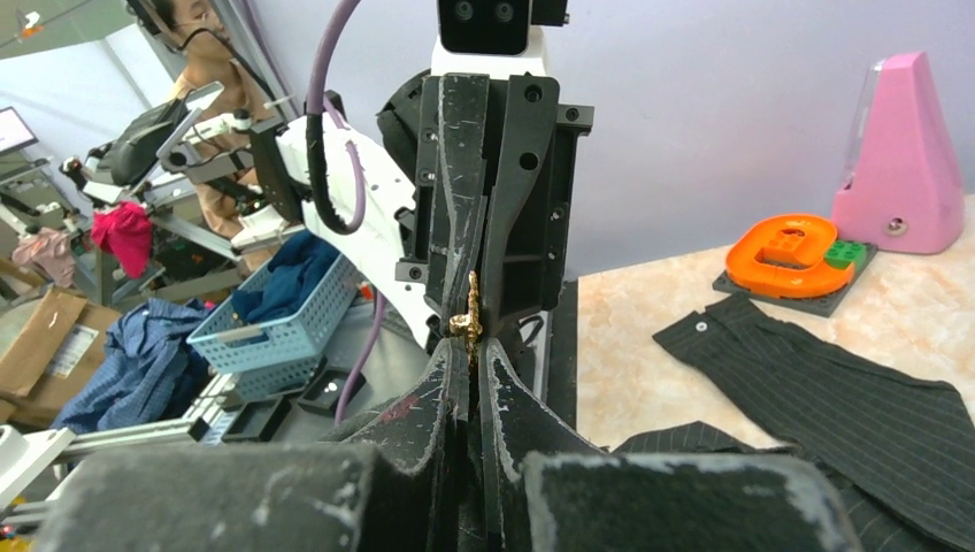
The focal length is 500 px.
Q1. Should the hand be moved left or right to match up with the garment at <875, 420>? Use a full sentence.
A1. In the photo, the garment at <875, 420> is found to the right of the gripper.

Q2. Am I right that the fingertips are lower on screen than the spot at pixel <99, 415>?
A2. No.

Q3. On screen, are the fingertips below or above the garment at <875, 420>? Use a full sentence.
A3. The fingertips appear above the garment at <875, 420> in the shot.

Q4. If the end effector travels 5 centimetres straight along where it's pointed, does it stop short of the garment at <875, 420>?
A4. Yes

